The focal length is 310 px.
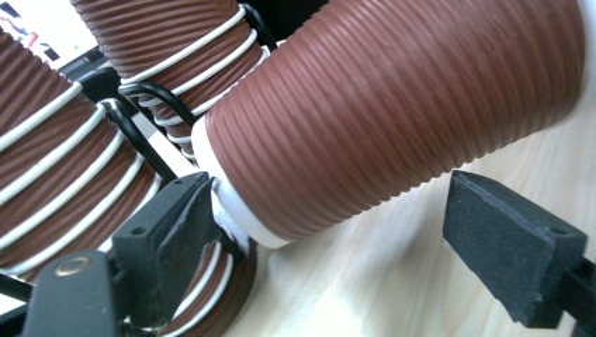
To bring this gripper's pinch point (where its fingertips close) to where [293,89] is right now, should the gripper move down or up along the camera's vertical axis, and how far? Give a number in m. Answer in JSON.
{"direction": "up", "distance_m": 0.034}

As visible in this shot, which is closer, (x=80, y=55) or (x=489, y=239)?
(x=489, y=239)

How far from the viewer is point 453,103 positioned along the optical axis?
9.3 cm

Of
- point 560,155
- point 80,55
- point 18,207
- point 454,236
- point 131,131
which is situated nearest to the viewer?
point 454,236

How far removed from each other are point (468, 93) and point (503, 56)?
13 millimetres

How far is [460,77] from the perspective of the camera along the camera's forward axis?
0.090 m

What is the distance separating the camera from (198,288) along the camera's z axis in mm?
176

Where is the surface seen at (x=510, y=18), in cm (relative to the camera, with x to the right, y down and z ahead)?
(5.9, -4.2, 8.5)

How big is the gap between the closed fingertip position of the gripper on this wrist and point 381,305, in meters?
0.081

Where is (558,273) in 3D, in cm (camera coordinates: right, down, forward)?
(5.4, 2.2, 6.2)

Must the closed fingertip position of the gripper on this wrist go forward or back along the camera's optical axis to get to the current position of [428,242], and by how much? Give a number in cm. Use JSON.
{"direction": "forward", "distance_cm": 5.4}

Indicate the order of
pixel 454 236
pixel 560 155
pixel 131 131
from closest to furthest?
pixel 454 236 → pixel 131 131 → pixel 560 155

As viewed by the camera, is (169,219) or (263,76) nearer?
(169,219)

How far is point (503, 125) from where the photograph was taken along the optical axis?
99 mm

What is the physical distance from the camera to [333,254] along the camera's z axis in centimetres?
18.9

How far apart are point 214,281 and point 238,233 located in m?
0.040

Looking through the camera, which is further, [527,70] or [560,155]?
[560,155]

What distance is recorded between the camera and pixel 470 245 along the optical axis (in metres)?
0.085

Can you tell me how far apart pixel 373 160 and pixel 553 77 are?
5.8cm

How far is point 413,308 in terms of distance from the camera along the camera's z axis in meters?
0.147

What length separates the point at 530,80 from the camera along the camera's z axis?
0.297 feet

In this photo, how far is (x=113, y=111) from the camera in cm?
15.0

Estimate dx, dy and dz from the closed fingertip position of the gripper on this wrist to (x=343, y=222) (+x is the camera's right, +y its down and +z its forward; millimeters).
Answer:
(21, 29, 91)

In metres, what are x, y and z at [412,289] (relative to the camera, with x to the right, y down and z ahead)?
(0.058, 0.061, 0.153)

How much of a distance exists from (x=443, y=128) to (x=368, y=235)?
10.6cm

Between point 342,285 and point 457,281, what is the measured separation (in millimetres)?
59

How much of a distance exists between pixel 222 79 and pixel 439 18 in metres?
0.118
